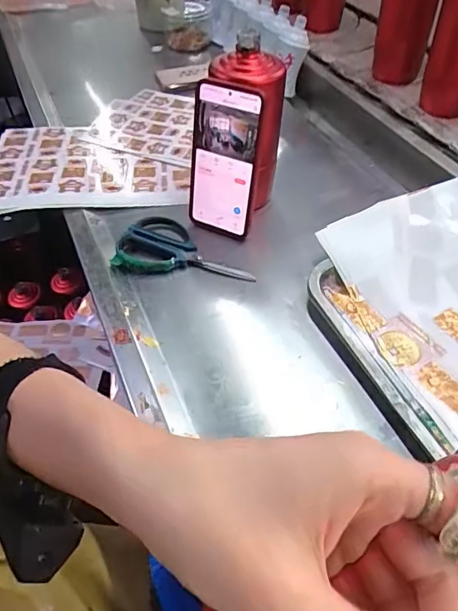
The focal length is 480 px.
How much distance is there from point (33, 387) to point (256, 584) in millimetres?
141

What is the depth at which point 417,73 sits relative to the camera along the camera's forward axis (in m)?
0.80

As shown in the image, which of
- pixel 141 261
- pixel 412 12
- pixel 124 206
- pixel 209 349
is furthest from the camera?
pixel 412 12

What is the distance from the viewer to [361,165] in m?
0.68

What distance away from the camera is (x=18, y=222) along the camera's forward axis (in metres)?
1.14

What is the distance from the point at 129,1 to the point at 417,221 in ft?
3.24

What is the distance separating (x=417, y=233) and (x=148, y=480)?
476 millimetres

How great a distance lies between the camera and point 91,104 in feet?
4.22

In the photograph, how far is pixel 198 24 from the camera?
1.05 meters

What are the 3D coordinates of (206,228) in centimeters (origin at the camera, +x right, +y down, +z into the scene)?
(-2.8, -9.6, 59.0)

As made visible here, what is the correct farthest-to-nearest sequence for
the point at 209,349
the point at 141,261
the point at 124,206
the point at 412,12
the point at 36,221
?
the point at 36,221
the point at 412,12
the point at 124,206
the point at 141,261
the point at 209,349

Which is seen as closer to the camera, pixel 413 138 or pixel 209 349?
pixel 209 349

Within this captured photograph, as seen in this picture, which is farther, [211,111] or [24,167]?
[24,167]

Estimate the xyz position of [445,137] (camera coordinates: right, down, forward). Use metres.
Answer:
(0.316, -0.244, 0.694)

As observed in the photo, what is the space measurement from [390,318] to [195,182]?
27.5 cm

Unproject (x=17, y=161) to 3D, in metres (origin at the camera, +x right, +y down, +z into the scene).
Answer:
(-0.294, -0.200, 0.664)

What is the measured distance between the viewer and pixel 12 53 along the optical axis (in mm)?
878

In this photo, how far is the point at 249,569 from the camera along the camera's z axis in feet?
0.50

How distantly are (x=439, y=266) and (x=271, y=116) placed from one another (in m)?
0.25

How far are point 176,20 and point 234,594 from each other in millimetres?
1098

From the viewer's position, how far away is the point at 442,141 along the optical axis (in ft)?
2.24

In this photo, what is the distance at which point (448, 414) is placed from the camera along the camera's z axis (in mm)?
423

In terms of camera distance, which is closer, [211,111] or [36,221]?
[211,111]
